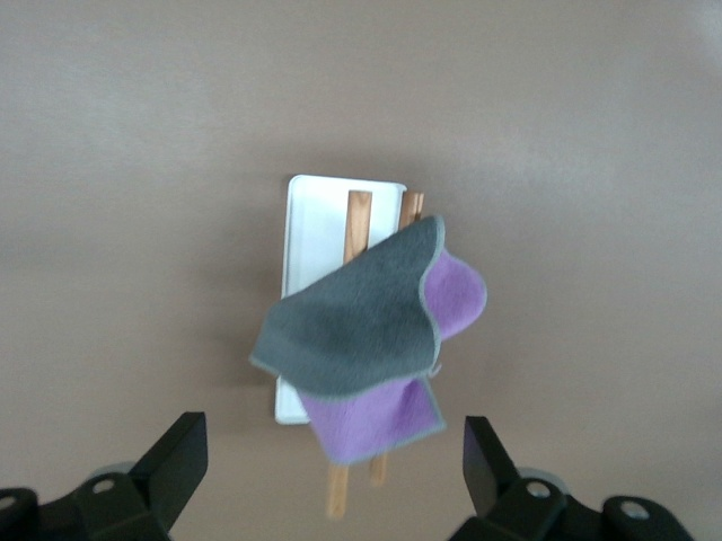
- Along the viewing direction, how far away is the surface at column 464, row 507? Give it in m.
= 0.522
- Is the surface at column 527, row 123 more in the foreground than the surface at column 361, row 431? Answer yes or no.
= no
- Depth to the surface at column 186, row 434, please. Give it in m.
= 0.133
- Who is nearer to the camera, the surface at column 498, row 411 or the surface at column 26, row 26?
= surface at column 26, row 26
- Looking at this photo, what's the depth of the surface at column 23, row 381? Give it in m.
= 0.370
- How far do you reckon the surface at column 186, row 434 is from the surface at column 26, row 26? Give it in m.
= 0.340
